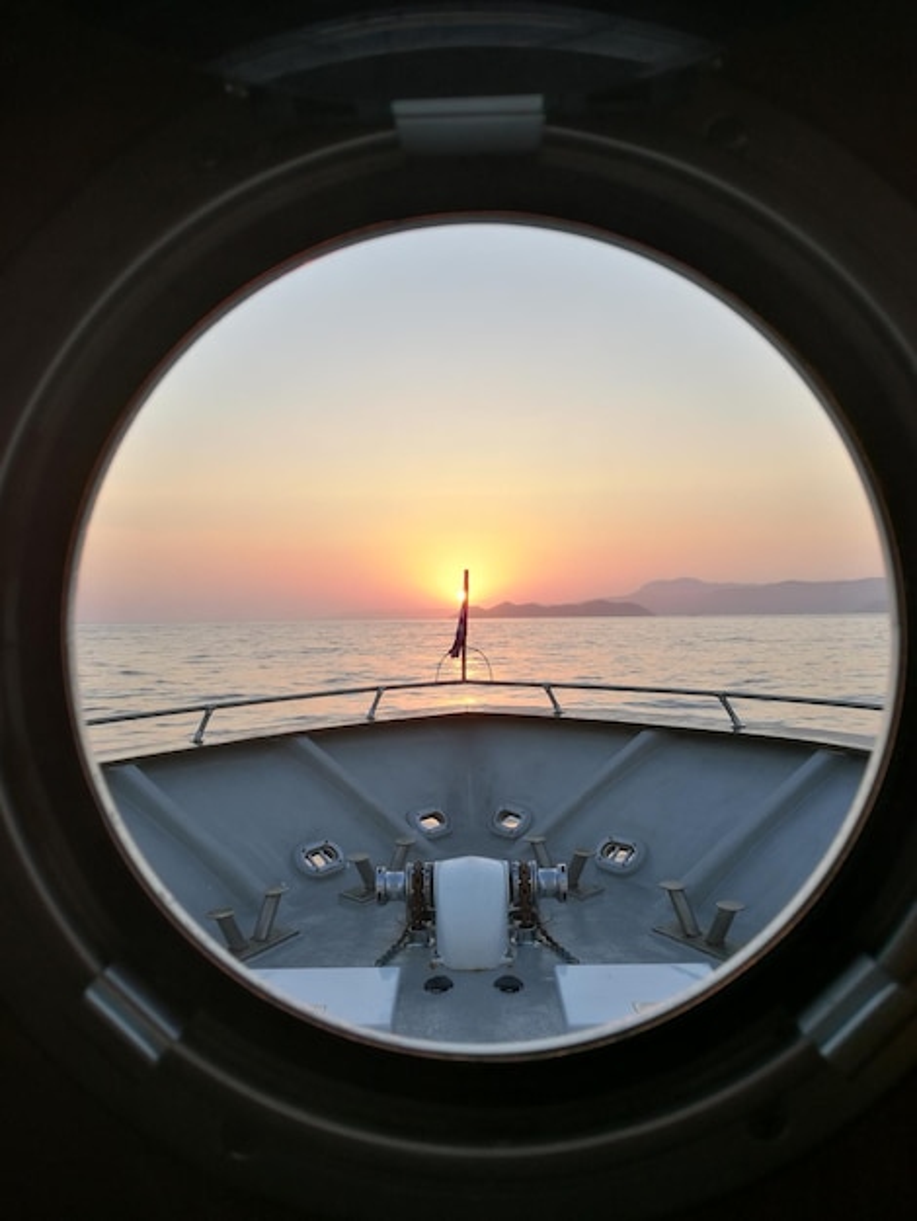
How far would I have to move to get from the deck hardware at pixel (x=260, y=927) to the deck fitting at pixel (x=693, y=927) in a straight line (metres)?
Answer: Close to 2.24 m.
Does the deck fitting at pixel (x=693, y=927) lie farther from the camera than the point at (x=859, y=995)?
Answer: yep
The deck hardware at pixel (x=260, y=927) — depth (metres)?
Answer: It's 4.11 m away.
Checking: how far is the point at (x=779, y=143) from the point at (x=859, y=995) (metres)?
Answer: I get 1.68 m.
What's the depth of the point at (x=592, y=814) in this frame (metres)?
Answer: Approximately 5.08 m.
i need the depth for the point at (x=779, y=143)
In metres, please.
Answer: Looks like 1.53 m.
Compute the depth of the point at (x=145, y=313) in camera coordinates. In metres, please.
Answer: It's 1.60 m away.
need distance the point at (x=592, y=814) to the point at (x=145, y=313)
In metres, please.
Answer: Looks like 4.24 m.
